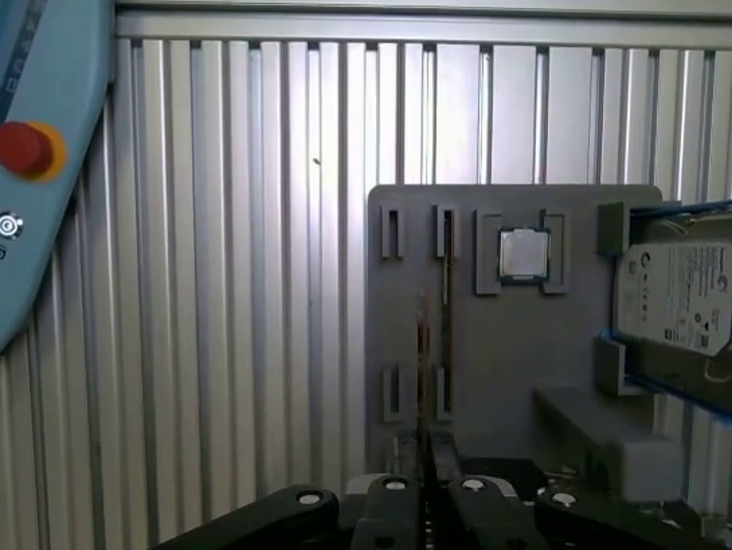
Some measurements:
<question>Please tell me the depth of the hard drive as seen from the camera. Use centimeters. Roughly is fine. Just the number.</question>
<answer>27</answer>
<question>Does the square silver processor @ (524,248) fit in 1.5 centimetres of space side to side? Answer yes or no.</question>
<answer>No</answer>
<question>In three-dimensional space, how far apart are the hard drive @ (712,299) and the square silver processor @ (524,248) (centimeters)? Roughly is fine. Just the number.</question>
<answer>12</answer>
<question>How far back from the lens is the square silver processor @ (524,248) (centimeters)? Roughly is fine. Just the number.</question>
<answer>36</answer>
